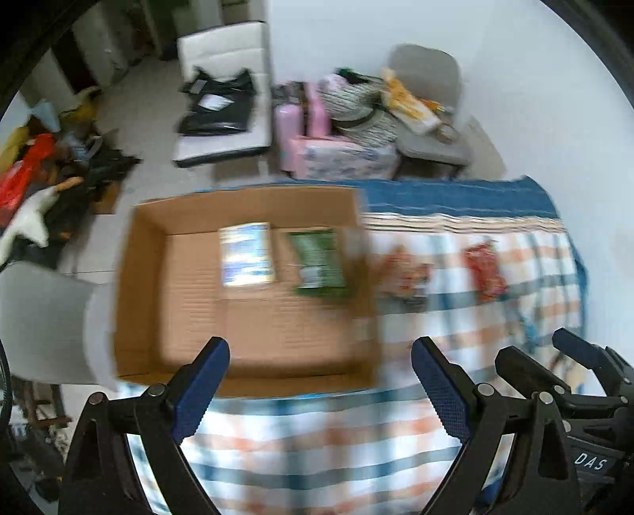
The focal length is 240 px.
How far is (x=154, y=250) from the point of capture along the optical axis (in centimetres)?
32.3

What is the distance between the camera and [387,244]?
0.380 m

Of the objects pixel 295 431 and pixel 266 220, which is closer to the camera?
pixel 295 431

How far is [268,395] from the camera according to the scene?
216 mm

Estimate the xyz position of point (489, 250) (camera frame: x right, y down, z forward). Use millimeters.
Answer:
(312, -36, 367)

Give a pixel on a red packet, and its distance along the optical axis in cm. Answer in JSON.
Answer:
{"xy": [486, 269], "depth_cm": 35.8}

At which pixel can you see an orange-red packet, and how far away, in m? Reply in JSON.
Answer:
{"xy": [404, 273], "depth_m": 0.328}

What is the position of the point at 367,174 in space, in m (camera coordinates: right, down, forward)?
(0.227, -0.444, 1.067)

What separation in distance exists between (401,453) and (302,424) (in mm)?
164

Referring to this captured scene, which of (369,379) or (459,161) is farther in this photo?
(459,161)

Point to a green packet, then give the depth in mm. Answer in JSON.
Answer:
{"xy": [317, 260], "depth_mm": 311}

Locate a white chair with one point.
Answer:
[224, 51]

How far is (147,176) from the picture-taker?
47.85 inches

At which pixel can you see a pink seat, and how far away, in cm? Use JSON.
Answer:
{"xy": [319, 117], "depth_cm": 84.0}

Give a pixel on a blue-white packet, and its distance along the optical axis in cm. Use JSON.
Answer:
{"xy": [247, 254], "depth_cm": 31.3}

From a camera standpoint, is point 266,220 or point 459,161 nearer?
point 266,220

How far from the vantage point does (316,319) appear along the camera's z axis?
0.335 meters

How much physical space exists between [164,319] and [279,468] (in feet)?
0.916

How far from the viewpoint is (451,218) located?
1.318 feet

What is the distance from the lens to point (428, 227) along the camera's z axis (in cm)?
39.4

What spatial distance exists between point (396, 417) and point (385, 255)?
249mm

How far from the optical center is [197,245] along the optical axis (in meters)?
0.354

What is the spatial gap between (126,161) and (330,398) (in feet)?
5.873
